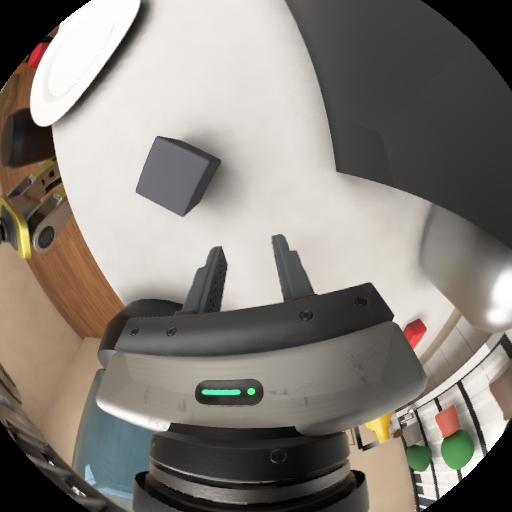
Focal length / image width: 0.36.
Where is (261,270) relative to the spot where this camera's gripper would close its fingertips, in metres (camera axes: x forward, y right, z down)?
(0.068, 0.013, 0.022)

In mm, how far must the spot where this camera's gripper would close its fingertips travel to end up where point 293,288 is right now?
72

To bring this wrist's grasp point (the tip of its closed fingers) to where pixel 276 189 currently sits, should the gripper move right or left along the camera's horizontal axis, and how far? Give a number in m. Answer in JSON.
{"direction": "right", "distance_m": 0.026}

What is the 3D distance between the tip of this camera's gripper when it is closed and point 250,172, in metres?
0.077

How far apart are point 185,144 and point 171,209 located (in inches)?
2.29

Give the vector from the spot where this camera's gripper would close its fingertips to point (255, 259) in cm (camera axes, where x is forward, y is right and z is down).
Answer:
(6.0, 0.5, 0.8)

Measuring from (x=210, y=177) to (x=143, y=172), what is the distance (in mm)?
60

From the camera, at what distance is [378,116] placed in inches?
2.76

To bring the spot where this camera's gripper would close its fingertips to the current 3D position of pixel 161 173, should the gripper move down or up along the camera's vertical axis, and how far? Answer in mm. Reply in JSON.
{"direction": "up", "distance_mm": 58}

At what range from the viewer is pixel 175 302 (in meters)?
0.246

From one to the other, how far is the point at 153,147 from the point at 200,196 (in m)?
0.065

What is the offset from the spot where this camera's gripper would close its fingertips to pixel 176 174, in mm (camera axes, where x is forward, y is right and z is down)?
(-35, -52, -56)

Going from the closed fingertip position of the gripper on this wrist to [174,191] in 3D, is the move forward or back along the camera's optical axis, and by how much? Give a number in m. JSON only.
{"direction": "back", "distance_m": 0.029}

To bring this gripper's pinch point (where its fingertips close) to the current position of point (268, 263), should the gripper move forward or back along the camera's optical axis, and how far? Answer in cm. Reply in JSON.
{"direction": "forward", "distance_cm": 6.3}

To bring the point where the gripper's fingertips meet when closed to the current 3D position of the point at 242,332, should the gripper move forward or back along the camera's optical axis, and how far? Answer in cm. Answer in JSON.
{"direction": "back", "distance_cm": 9.6}

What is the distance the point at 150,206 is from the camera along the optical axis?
0.176 metres

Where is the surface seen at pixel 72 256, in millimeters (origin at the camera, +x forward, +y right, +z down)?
(1241, -1935, 5)

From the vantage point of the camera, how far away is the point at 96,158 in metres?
0.139

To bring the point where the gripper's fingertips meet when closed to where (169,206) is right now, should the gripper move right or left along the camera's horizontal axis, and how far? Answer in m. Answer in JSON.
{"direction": "left", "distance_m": 0.062}

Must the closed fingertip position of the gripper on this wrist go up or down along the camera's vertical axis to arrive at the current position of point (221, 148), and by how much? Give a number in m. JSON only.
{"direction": "up", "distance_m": 0.098}
